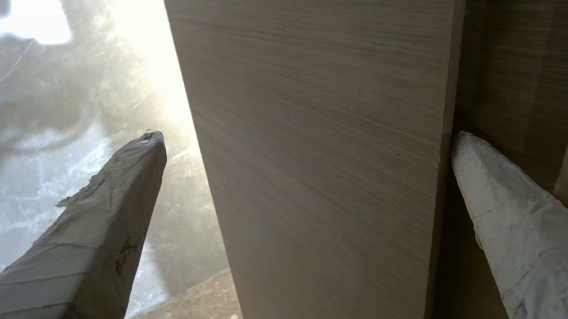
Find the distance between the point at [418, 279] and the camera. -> 14.9cm
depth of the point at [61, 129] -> 47.5cm
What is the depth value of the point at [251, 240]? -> 31.2cm
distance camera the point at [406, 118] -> 12.6cm
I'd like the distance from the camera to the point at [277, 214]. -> 24.6cm
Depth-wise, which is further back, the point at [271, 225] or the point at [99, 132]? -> The point at [99, 132]
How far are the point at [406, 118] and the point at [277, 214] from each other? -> 13.7cm
